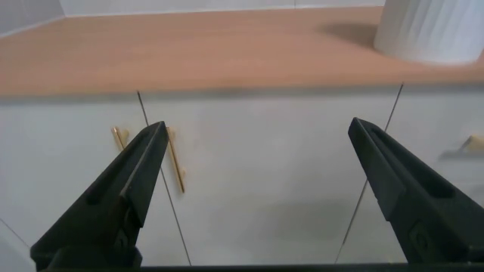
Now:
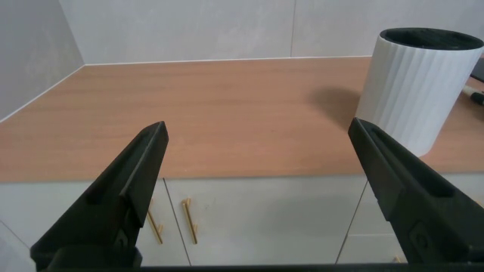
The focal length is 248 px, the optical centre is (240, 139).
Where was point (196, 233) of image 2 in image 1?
[183, 179]
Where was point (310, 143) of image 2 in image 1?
[325, 54]
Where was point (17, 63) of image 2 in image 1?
out of view
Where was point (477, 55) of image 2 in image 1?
out of view
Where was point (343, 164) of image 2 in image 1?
[370, 67]
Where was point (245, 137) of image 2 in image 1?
[244, 51]
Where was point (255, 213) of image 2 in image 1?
[258, 147]
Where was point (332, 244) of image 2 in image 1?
[349, 197]
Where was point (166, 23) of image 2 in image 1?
out of view
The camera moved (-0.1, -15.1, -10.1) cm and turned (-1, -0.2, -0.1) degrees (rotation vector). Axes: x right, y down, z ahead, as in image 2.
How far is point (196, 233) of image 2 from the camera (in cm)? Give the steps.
Same point in image 1: (183, 179)
Lens distortion: small
Corrected for the turn = (183, 179) rotated by (1, 0.2, 0.1) degrees = (184, 174)
Shift in y = 174 - 233 = -59 px
Pixels from centre = 174 - 139 = 35 px
Depth = (focal length × move down - pixels from centre × move ahead) / shift = (248 × (-15.1) - 35 × (-10.1)) / (-59) = (-3744.8 - (-353.5)) / (-59) = -3391.3 / (-59) = 57.5 cm
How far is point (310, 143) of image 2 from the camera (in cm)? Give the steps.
Same point in image 1: (325, 54)
Lens distortion: small
Corrected for the turn = (325, 54) rotated by (1, 0.2, 0.1) degrees = (327, 49)
Shift in y = 49 - 143 = -94 px
Pixels from centre = 49 - 139 = -90 px
Depth = (focal length × move down - pixels from centre × move ahead) / shift = (248 × (-15.1) - (-90) × (-10.1)) / (-94) = (-3744.8 - 909) / (-94) = -4653.8 / (-94) = 49.5 cm
